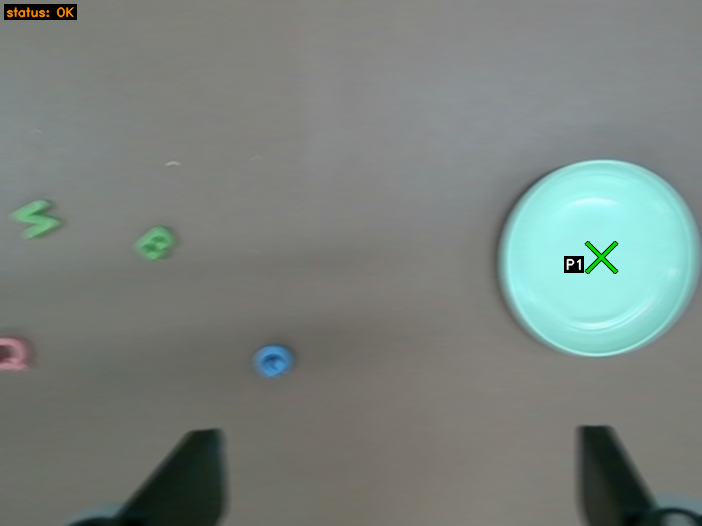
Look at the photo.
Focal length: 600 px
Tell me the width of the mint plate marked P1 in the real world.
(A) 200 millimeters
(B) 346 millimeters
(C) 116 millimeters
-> (A)
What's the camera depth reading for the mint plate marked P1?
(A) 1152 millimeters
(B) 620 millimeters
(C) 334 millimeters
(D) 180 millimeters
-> (B)
